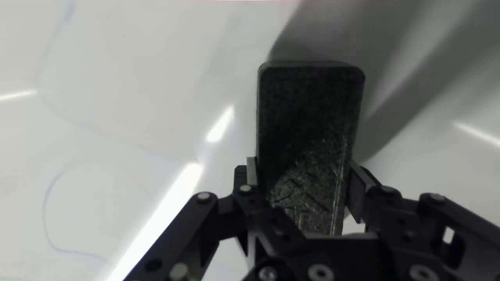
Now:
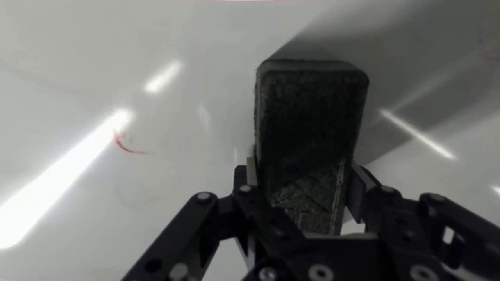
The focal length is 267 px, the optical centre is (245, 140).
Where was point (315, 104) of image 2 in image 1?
moved
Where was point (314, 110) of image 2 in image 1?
moved
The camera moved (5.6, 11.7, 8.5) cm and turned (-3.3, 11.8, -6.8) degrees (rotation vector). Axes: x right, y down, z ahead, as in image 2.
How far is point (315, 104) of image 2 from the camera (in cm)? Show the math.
In image 1: it moved, so can't triangulate
Depth ~ 12.8 cm
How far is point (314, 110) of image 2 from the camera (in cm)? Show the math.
In image 1: it moved, so can't triangulate
Depth ~ 12.9 cm
